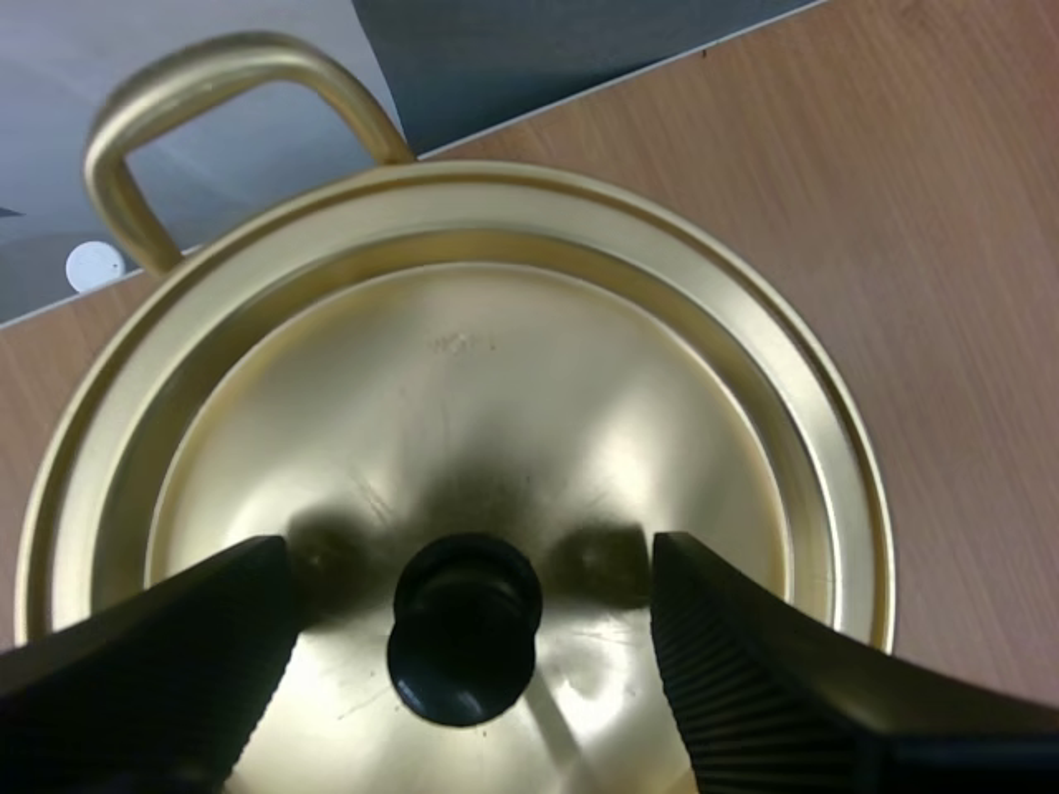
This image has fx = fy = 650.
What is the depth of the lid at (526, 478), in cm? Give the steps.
Real size ≈ 16.4 cm
Endpoints: (40, 478), (877, 478)
Apparent size = 877 - 40 = 837 px
Distance from the camera = focal length · real size / apparent size = 650 · 16.4 / 837 = 12.7 cm
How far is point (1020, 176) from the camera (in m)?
0.21
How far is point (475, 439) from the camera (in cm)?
14.1
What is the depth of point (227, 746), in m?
0.11
